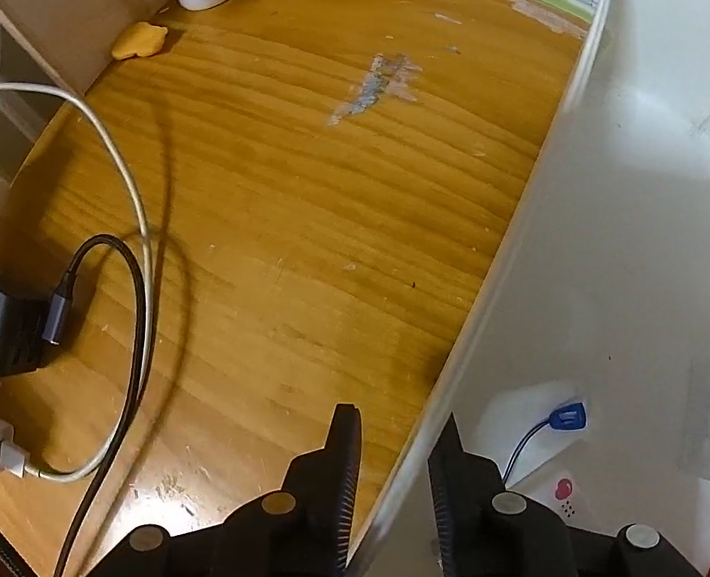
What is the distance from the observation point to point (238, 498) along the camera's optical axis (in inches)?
6.22

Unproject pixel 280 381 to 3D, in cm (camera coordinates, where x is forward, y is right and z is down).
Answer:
(16.8, -3.0, 3.7)

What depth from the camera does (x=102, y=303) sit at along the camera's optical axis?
0.599 ft

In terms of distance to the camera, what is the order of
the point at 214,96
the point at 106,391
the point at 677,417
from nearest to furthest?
the point at 677,417 → the point at 106,391 → the point at 214,96

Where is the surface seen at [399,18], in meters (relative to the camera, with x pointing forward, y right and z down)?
(0.208, 0.021, -0.150)

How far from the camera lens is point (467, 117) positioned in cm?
18.9

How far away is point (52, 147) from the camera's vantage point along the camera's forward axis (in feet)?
0.689

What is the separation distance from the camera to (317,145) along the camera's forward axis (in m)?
0.191

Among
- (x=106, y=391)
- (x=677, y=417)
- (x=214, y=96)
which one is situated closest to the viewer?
(x=677, y=417)

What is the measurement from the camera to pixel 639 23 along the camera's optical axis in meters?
0.147

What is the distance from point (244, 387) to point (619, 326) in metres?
0.157

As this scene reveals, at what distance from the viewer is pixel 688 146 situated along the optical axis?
175mm

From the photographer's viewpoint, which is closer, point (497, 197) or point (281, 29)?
point (497, 197)

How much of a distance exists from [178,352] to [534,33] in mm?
246

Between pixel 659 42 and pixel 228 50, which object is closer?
pixel 659 42

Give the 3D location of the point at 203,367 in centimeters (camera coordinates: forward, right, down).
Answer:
(17.2, -6.3, 3.2)

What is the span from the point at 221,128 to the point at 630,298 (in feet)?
0.674

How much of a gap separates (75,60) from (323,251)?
0.657 feet

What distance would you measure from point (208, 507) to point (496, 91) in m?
0.232

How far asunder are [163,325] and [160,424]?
1.68 inches

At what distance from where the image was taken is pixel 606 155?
0.176 meters

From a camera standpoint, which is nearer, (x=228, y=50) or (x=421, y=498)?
(x=421, y=498)

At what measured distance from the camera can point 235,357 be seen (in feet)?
0.563
